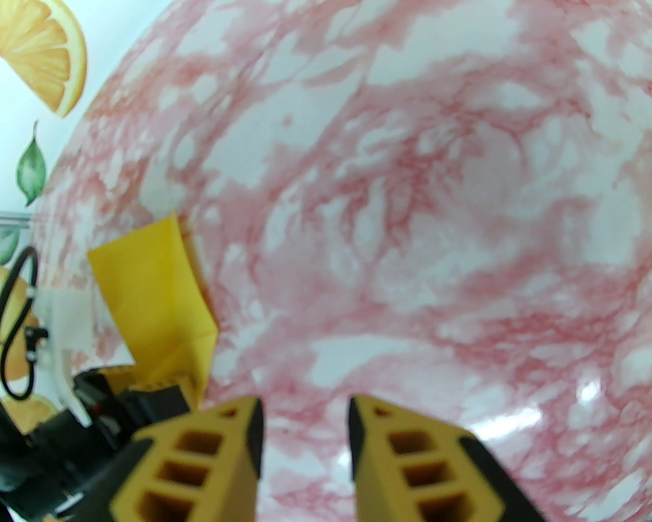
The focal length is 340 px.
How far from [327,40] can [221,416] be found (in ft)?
0.71

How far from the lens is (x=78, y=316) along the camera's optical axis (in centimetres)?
17.9

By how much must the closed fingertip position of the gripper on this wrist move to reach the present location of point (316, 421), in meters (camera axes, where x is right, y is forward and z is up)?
(0.003, 0.105, -0.061)

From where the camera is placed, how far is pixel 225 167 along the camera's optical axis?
0.771ft

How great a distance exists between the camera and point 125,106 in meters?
0.33

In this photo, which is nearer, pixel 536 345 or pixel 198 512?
pixel 198 512

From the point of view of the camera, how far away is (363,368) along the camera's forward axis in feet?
0.59

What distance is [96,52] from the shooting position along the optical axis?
0.34 metres

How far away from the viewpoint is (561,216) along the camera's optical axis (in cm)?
12.8

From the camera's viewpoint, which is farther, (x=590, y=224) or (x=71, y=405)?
(x=71, y=405)

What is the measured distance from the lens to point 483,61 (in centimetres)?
14.4

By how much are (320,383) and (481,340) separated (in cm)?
9.8

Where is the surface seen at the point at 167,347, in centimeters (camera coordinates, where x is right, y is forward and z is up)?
(-11.9, 26.0, -8.4)

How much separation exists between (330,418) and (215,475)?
0.15 metres

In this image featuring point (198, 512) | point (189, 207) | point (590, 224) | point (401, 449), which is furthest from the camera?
point (189, 207)

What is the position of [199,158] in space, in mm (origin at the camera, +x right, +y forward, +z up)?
(-85, 250, 69)

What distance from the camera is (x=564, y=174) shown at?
0.413 feet

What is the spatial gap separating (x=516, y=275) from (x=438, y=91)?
0.10m

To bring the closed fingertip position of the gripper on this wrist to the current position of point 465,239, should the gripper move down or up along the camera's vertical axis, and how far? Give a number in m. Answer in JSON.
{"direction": "up", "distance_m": 0.053}

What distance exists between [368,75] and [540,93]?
3.99 inches

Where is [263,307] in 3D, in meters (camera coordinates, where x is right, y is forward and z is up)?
(-0.029, 0.216, -0.038)

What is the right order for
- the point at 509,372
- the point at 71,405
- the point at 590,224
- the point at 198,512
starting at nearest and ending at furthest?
the point at 198,512
the point at 590,224
the point at 509,372
the point at 71,405

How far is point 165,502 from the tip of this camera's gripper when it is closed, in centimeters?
5.1

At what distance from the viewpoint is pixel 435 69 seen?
0.16 m

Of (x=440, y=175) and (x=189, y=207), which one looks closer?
(x=440, y=175)

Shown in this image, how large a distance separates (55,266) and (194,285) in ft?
1.30

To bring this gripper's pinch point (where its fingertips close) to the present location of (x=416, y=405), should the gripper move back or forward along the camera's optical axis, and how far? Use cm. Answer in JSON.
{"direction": "forward", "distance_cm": 7.4}
